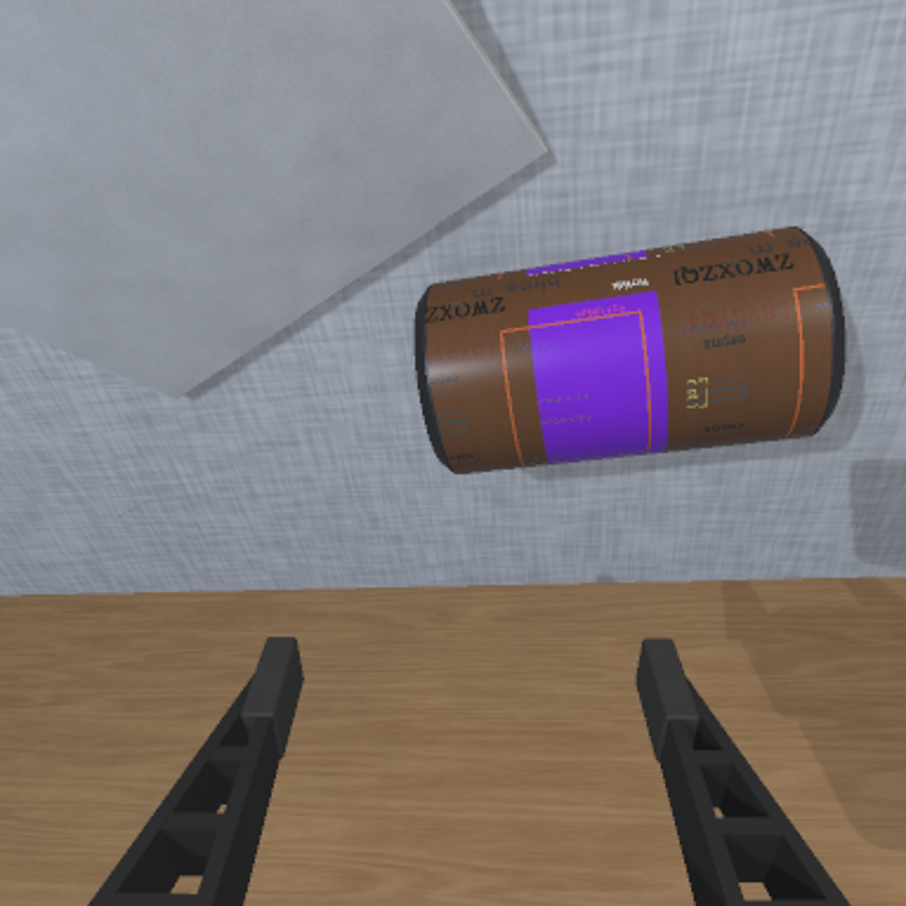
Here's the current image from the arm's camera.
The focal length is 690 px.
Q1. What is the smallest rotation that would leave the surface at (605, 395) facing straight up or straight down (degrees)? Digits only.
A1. 15

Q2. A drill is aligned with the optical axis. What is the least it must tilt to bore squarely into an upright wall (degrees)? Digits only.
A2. 50

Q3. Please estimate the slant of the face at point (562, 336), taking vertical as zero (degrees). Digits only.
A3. 42

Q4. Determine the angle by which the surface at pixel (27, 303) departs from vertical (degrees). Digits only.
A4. 64

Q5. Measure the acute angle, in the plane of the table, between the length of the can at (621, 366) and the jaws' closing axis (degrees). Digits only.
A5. 11

